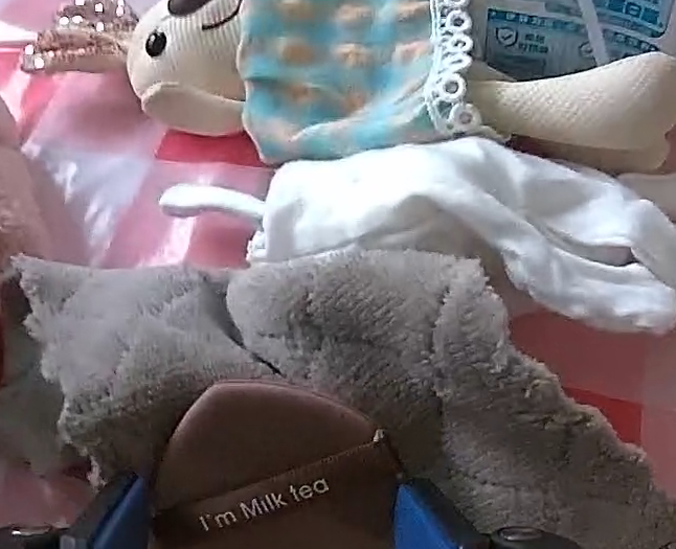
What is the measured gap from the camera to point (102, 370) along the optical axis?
156 millimetres

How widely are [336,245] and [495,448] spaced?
0.06 m

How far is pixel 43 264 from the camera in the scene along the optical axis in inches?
7.23

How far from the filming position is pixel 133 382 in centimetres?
15.0

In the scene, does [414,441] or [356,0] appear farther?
[356,0]

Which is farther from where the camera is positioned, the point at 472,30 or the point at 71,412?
the point at 472,30

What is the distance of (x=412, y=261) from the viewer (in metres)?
0.16

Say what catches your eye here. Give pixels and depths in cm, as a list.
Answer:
- brown puff (278,485): 13.5 cm
- grey cloth (366,341): 15.7 cm

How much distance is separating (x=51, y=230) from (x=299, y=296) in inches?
4.62

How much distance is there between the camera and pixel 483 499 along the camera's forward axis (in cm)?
15.3

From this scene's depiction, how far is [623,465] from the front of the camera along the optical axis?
0.514ft

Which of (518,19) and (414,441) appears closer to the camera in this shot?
(414,441)

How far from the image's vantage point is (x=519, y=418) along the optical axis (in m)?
0.15

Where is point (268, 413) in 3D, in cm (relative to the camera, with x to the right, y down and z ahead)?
(-1.2, 2.4, 13.3)

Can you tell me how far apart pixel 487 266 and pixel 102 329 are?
84mm

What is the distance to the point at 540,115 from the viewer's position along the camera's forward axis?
0.20 metres

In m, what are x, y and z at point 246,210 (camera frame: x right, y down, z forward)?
(-0.025, -0.018, 0.214)

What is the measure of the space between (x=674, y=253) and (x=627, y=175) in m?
0.04
